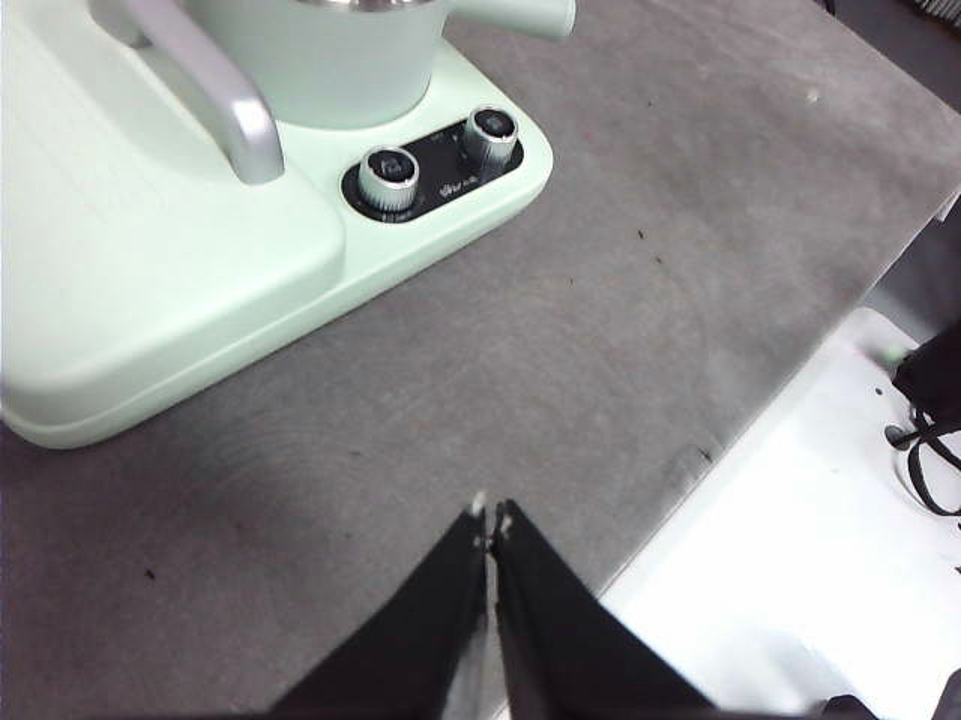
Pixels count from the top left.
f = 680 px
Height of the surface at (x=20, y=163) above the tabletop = 9cm.
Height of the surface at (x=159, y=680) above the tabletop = 0cm.
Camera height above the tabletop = 35cm.
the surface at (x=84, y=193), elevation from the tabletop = 9cm.
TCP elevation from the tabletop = 23cm.
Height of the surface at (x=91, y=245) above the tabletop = 9cm.
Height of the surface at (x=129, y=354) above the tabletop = 8cm.
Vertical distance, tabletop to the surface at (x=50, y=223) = 9cm.
